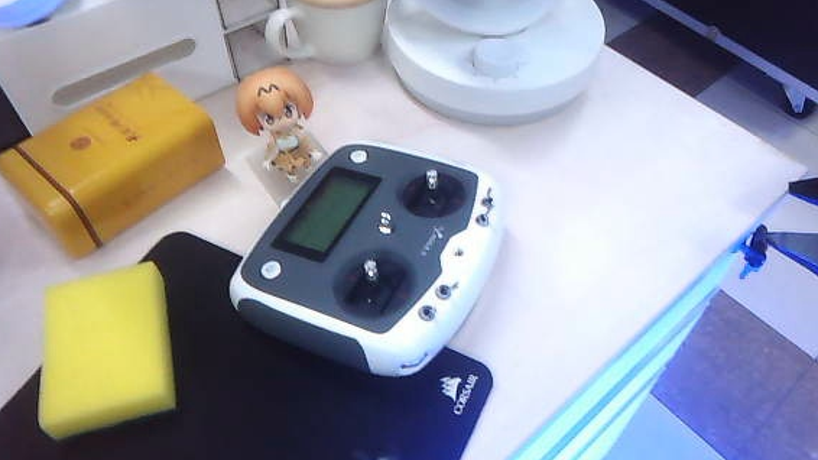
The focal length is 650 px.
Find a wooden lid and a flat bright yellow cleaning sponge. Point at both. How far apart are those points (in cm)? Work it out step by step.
Wooden lid: pixel (333, 3), depth ≈ 58.0 cm
Flat bright yellow cleaning sponge: pixel (103, 349), depth ≈ 40.8 cm
Gap in the image plane ≈ 29.1 cm
Depth gap = 58.0 - 40.8 = 17.2 cm
Distance = √(gap in the image plane² + depth gap²) = √(29.1² + 17.2²) = 33.8 cm
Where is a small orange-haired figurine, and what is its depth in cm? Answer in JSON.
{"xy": [279, 117], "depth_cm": 48.9}
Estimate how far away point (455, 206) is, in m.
0.463
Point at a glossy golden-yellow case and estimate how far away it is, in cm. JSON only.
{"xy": [101, 155], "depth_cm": 47.6}
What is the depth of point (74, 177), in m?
0.462
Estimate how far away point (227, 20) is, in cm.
57.6
